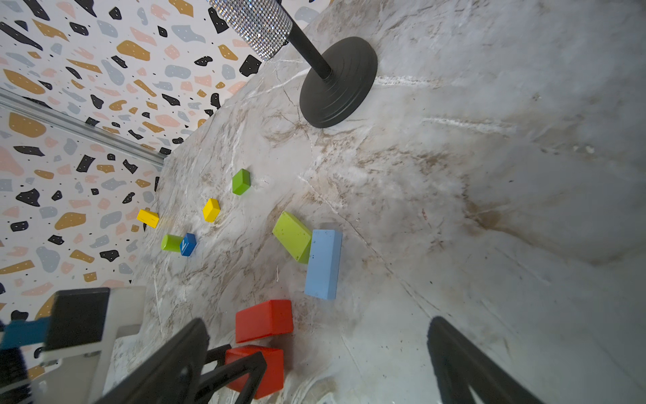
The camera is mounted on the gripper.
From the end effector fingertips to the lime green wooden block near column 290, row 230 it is 16.8cm.
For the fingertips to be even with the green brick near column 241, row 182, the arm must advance 27.5cm.
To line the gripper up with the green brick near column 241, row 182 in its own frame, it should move 11.9cm to the left and 5.2cm down.
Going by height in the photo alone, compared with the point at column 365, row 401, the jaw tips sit higher.
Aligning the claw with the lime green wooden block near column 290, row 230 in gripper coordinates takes 2.9cm to the left and 5.8cm down.
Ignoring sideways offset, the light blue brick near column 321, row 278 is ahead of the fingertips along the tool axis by 9.8cm.
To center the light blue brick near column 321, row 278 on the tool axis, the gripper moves 0.6cm to the right and 7.0cm down.
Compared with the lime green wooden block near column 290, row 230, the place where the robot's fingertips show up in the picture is lower.
